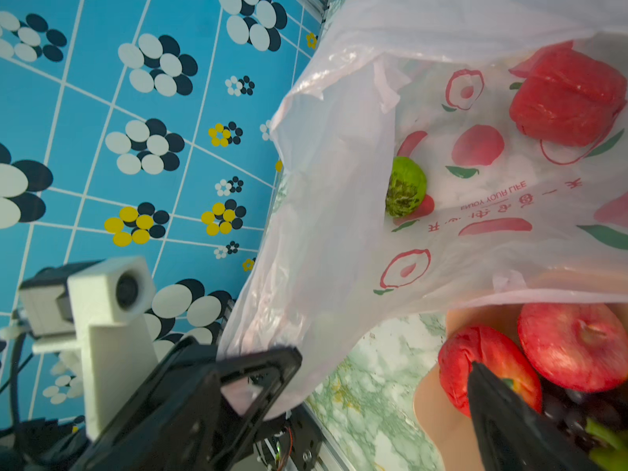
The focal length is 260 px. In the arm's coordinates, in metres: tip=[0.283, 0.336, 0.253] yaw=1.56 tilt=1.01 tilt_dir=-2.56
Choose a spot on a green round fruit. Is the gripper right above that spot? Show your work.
Green round fruit: at (406, 192)
Spot straight below the gripper: (467, 347)
Gap right in the image ≈ -0.061 m
Gap up in the image ≈ 0.154 m
Image right, in the arm's axes = (cos(yaw), sin(yaw)) = (cos(1.56), sin(1.56)) = (0.011, 1.000)
Image up, in the arm's axes = (-sin(yaw), cos(yaw)) = (-1.000, 0.011)
Move = gap right × image right + gap up × image up = -0.061 × (0.011, 1.000) + 0.154 × (-1.000, 0.011) = (-0.155, -0.059) m
Target = tip + move = (0.283, 0.336) + (-0.155, -0.059) = (0.128, 0.277) m
Distance to move = √((-0.155)² + (-0.059)²) = 0.166 m
Lined up (within 0.02 m)? 0.166 ≥ 0.02, so no
